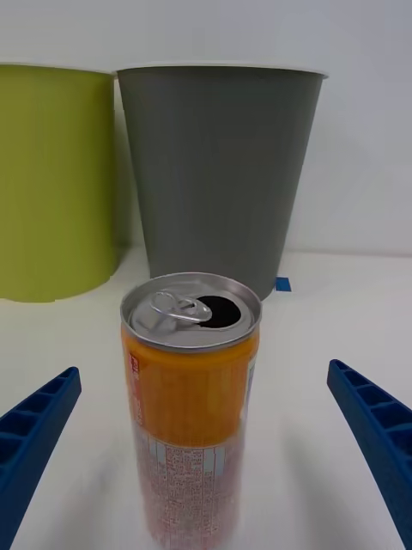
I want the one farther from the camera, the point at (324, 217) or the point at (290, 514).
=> point at (324, 217)
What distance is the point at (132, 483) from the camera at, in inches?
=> 7.7
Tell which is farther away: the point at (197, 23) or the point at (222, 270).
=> point at (197, 23)
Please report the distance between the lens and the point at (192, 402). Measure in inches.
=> 4.4
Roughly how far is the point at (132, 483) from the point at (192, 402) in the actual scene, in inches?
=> 4.8
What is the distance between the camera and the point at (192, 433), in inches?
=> 4.7
